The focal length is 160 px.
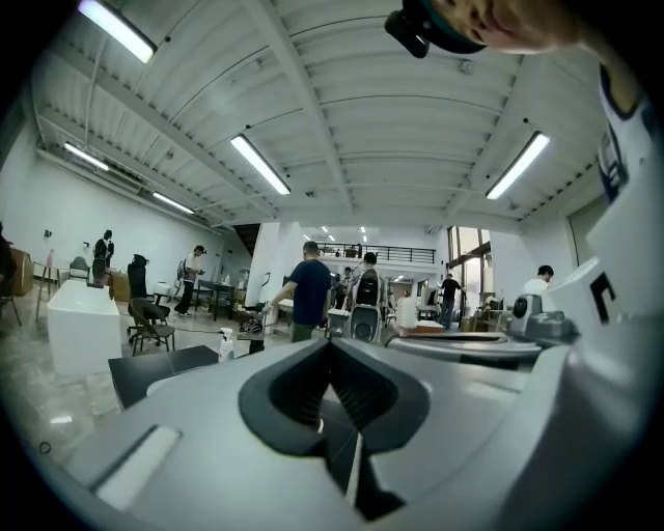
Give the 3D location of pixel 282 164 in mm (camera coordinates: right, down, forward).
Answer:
(-764, -1560, 2146)

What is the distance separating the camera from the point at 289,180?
8.398ft

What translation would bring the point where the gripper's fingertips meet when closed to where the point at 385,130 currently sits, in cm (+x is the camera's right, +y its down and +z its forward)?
(59.3, -155.8, 127.7)

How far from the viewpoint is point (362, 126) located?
1.384 m

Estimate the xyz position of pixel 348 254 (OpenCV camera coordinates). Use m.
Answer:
(0.500, -0.291, 4.751)

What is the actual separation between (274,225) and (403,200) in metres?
3.092

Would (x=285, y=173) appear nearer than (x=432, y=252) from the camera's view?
Yes

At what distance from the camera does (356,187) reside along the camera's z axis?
2.544 m

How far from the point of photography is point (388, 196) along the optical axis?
2.651m

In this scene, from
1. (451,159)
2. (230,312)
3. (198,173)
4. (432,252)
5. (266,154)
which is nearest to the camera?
(451,159)

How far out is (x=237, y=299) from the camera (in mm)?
3853

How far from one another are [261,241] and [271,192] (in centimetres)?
151.2

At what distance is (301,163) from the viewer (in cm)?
210.0

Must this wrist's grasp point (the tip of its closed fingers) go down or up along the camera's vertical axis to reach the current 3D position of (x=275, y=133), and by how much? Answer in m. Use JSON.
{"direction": "up", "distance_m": 1.696}

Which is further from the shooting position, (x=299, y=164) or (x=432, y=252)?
(x=432, y=252)

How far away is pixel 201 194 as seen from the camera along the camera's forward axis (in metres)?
3.034

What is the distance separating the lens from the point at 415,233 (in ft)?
15.159

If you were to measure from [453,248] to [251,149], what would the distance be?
19.459 ft

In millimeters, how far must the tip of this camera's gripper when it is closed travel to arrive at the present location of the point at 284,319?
3970

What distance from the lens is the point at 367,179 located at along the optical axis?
7.565 feet

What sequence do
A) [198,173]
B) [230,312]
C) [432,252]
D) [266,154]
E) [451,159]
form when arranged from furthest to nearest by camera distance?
1. [432,252]
2. [230,312]
3. [198,173]
4. [266,154]
5. [451,159]

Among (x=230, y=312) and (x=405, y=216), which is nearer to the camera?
(x=405, y=216)

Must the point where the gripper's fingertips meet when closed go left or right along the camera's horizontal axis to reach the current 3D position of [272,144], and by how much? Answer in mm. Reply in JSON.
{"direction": "left", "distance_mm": 814}

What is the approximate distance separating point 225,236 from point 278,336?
3.617 m

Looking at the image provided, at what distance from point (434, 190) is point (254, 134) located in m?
2.833

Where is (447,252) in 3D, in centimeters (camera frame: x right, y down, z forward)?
(372.3, -37.2, 435.8)

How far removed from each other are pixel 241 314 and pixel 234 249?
2.418 meters
